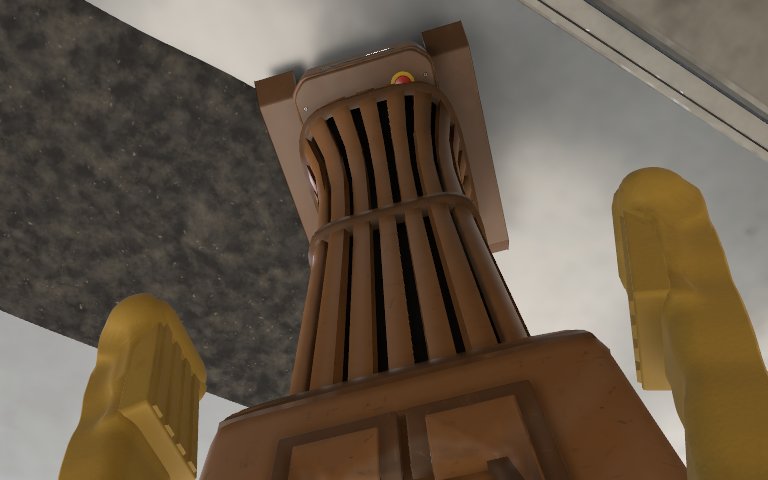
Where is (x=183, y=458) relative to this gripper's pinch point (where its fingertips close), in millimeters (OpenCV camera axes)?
(-40, 32, -26)

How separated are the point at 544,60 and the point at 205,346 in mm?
1184

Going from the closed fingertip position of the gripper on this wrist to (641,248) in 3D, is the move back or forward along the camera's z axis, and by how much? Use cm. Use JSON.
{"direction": "back", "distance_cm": 3.4}

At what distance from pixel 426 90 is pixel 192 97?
57.2cm

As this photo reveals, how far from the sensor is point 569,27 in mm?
538

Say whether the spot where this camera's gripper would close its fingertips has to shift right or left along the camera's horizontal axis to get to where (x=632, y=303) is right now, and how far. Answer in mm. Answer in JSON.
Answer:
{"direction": "right", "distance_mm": 39}

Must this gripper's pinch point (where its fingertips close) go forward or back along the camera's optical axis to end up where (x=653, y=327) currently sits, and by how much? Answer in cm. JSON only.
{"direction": "back", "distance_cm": 4.2}

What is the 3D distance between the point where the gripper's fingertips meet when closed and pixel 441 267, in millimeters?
555

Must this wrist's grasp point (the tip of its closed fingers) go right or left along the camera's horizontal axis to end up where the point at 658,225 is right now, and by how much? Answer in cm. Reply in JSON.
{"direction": "right", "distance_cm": 4.9}

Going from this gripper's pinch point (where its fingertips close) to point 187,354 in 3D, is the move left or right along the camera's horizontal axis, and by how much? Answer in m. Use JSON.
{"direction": "left", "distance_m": 0.048}

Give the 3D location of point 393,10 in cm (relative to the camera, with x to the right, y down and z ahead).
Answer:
(2.1, -50.9, 126.9)

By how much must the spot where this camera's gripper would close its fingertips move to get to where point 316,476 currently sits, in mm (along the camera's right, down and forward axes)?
(-47, 147, 246)

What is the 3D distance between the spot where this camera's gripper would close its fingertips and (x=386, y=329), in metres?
0.429

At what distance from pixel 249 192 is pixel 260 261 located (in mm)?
197

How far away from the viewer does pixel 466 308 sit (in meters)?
0.555

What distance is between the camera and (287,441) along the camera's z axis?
16.64 inches

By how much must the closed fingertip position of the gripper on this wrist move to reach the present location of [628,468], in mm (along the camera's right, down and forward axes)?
(140, 122, 196)

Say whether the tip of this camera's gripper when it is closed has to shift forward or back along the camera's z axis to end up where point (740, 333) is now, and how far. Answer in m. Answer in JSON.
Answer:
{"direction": "back", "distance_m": 0.055}

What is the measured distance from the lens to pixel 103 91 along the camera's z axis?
4.352 ft

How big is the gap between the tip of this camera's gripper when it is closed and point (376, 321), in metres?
0.488
